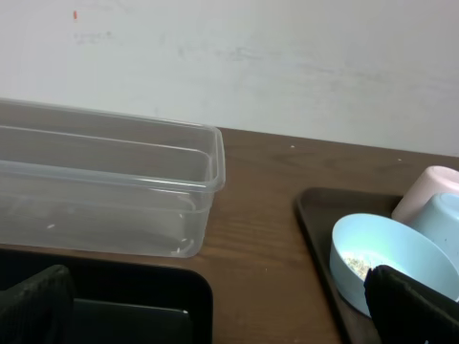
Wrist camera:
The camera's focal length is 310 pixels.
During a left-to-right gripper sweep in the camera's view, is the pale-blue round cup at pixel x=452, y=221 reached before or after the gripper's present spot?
after
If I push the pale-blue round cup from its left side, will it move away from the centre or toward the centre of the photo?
away from the centre
